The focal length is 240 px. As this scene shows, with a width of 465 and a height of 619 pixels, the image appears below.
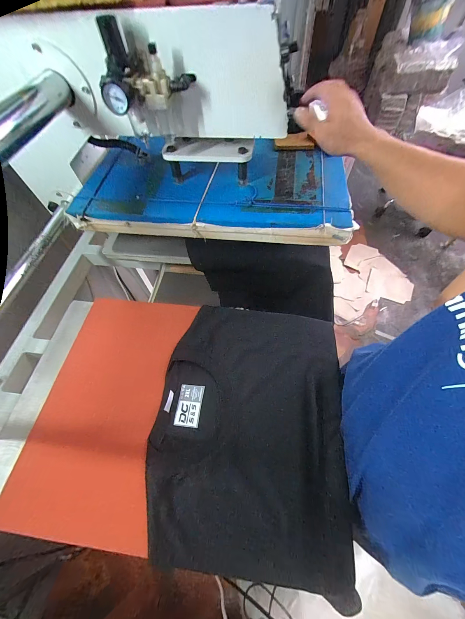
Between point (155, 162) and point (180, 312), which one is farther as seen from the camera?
point (155, 162)

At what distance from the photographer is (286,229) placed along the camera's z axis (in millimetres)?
481

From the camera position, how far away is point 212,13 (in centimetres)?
33.1

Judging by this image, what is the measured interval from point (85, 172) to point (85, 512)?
27.87 inches

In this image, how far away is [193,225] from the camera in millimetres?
501

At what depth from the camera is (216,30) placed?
366 mm

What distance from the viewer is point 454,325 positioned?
0.206 meters

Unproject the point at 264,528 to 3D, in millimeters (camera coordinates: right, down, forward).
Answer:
(44, 301, 328)

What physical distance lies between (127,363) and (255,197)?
429mm

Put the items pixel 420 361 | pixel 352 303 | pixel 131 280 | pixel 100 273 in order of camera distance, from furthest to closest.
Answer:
pixel 352 303 > pixel 131 280 > pixel 100 273 > pixel 420 361

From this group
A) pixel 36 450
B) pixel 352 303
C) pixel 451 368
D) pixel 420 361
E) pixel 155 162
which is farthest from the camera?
pixel 352 303

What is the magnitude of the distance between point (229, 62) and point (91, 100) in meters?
0.264

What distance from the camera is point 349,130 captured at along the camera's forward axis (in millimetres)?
383

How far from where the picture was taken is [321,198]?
1.642ft

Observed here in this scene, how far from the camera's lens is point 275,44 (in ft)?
1.304

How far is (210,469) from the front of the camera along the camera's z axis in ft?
1.188

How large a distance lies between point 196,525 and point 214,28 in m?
0.717

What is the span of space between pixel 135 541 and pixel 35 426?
247 mm

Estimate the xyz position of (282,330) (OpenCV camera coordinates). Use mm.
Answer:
(102, 42, 486)

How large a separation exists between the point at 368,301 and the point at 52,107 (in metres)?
1.703

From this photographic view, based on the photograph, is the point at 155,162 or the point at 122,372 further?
the point at 155,162

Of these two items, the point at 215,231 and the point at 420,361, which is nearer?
the point at 420,361

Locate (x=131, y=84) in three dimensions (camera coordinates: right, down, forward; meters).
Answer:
(-0.157, -0.349, 0.372)
